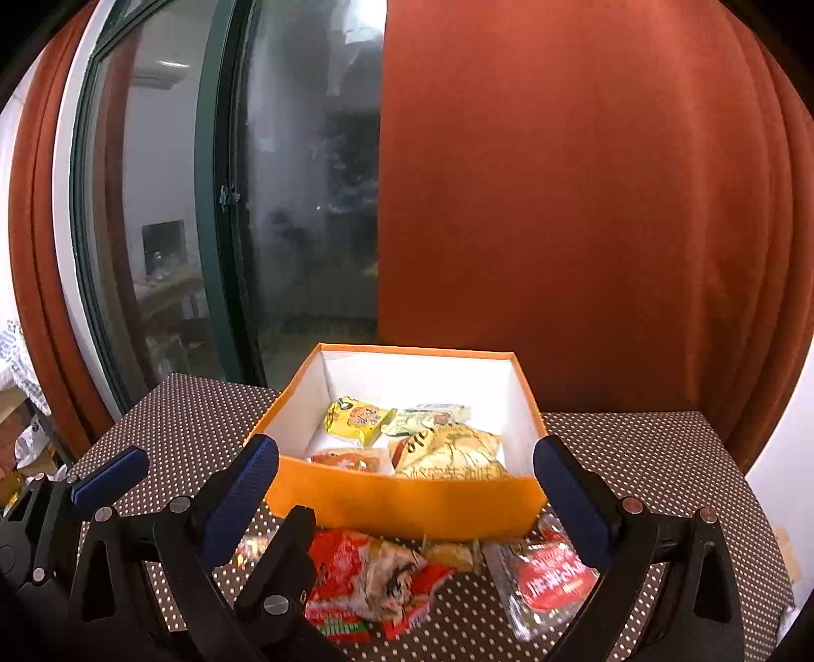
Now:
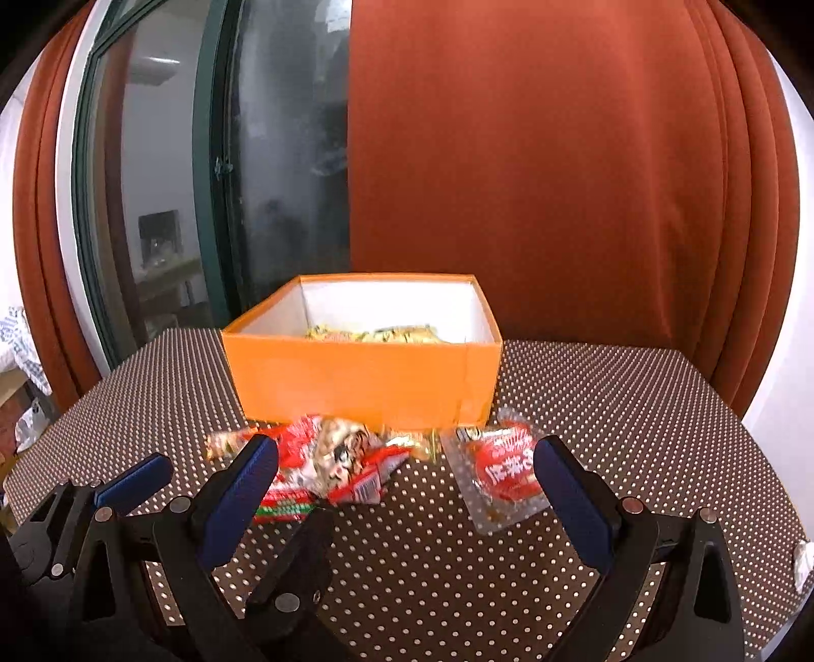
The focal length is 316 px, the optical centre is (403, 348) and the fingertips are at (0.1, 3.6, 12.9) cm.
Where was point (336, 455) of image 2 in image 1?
[388, 590]
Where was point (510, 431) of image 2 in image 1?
[550, 545]
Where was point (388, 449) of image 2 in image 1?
[434, 571]
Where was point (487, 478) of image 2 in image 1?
[528, 592]
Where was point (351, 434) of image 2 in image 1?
[402, 568]
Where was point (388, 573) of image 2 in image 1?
out of view
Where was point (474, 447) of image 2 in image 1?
[517, 564]
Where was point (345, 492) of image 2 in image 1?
[401, 626]
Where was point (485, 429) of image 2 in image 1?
[526, 543]
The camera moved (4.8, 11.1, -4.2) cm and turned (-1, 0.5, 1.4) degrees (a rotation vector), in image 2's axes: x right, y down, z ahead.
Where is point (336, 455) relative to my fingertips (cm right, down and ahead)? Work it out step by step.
Same point in image 1: (388, 590)
Lens distortion: too large to triangulate
Depth ≈ 25.6 cm
Right of the camera ≈ -5.8 cm
Down from the camera ≈ 9.2 cm
Offset = (right, down, depth) - fingertips = (-5.8, 9.2, 25.6) - (0.1, 3.6, 12.9) = (-5.9, 5.6, 12.7) cm
Between the fingers? no
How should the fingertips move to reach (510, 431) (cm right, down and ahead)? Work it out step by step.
Same point in image 1: (550, 545)
Lens distortion: too large to triangulate
Depth ≈ 29.5 cm
Right of the camera ≈ 10.6 cm
Down from the camera ≈ 8.3 cm
Offset = (right, down, depth) - fingertips = (10.6, 8.3, 29.5) - (0.1, 3.6, 12.9) = (10.5, 4.7, 16.6) cm
Between the fingers? no
